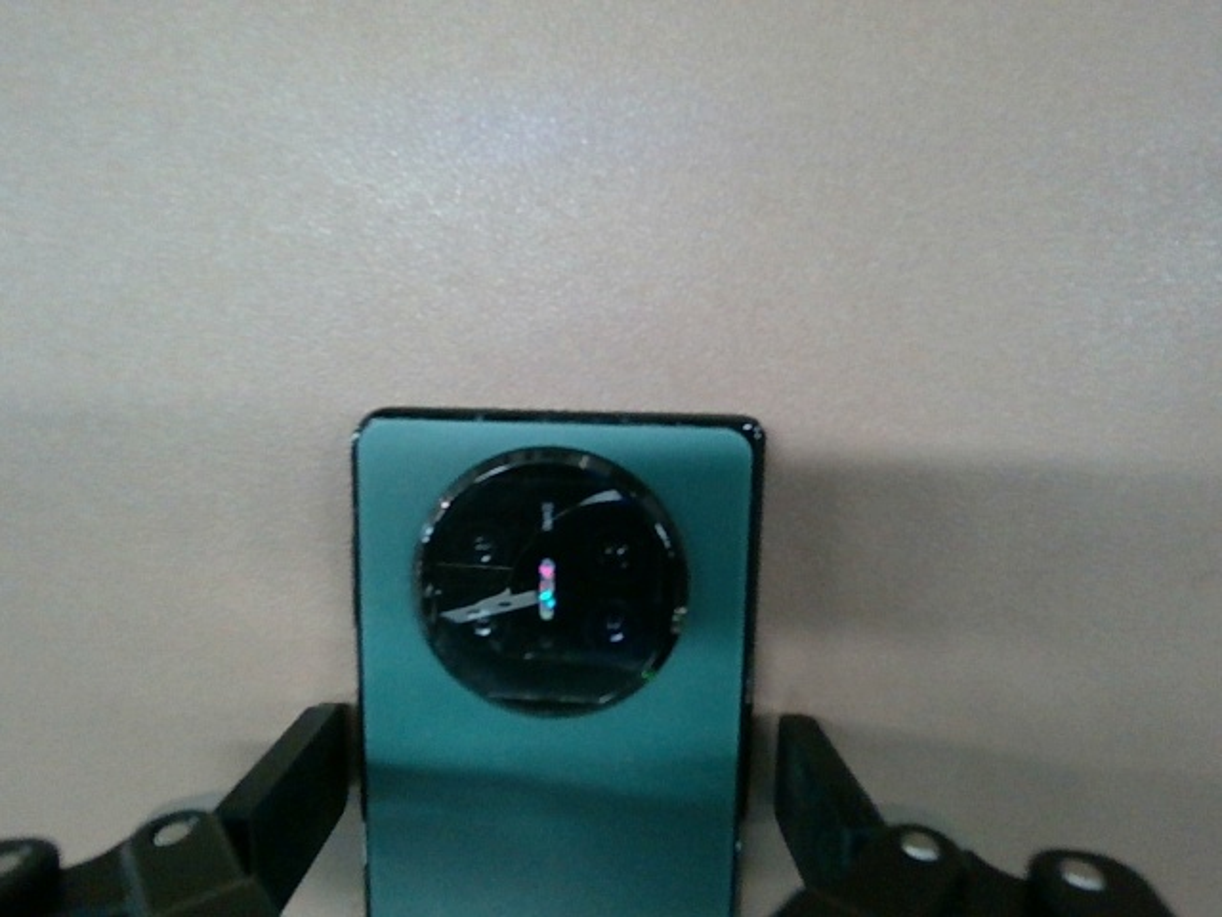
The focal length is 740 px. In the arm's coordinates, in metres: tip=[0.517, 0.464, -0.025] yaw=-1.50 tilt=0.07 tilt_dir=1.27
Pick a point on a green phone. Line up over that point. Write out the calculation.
Green phone: at (550, 669)
Spot straight below the gripper: (567, 730)
Gap right in the image ≈ 0.002 m
Gap up in the image ≈ 0.028 m
Image right, in the arm's axes = (cos(yaw), sin(yaw)) = (cos(-1.50), sin(-1.50)) = (0.071, -0.997)
Image up, in the arm's axes = (-sin(yaw), cos(yaw)) = (0.997, 0.071)
Move = gap right × image right + gap up × image up = 0.002 × (0.071, -0.997) + 0.028 × (0.997, 0.071) = (0.028, 0.000) m
New position = tip + move = (0.517, 0.464) + (0.028, 0.000) = (0.545, 0.464) m
Length of the move = √(0.028² + 0.000²) = 0.028 m
Lined up before moving (within 0.02 m)? 0.028 ≥ 0.02, so no
